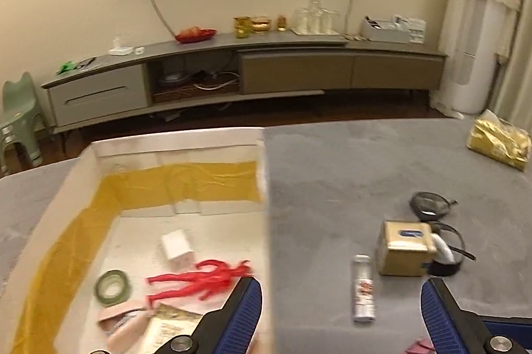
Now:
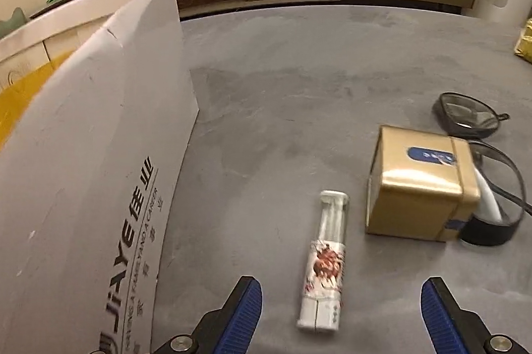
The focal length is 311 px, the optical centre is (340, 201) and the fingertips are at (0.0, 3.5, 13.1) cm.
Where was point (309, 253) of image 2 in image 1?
[354, 285]
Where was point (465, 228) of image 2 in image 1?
[430, 267]
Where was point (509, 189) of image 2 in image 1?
[455, 245]
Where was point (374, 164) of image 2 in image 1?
[381, 239]
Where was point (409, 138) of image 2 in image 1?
[399, 225]
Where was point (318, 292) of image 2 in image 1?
[364, 301]
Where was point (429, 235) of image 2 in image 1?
[413, 272]
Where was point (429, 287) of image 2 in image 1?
[429, 288]
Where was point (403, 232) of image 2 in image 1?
[399, 272]
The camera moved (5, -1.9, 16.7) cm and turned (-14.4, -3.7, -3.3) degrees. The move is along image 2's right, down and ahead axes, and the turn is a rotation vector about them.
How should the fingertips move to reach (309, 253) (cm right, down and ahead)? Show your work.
Match in image 1: (354, 285)
Lens distortion: small
Corrected for the turn = (354, 285) rotated by (14.4, 3.7, 3.3) degrees = (371, 206)
Disparity in x = 371 - 309 = 62 px
Pixels from centre = 371 - 340 = 31 px
Depth = (focal length * move right - pixels from centre * move ahead) / disparity = (311 * 5 - 31 * 16.7) / 62 = (1555 - 517.7) / 62 = 1037.3 / 62 = 16.7 cm
Right of the camera = (x - centre x) * depth / focal length = (309 - 340) * 16.7 / 311 = -1.7 cm
Down from the camera = (y - centre y) * depth / focal length = (253 - 201) * 16.7 / 311 = 2.8 cm
From the fingertips = (right, down, depth) - fingertips = (-1.7, 2.8, 16.7) - (0.0, 3.5, 13.1) = (-1.7, -0.7, 3.6) cm
Between the fingers? no
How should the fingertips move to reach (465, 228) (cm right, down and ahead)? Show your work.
Match in image 1: (430, 267)
Lens distortion: too large to triangulate
Estimated depth: about 17.4 cm
Right of the camera: about 7.4 cm
Down from the camera: about 1.6 cm
From the fingertips = (right, down, depth) - fingertips = (7.4, 1.6, 17.4) - (0.0, 3.5, 13.1) = (7.4, -1.9, 4.3) cm
Between the fingers? no
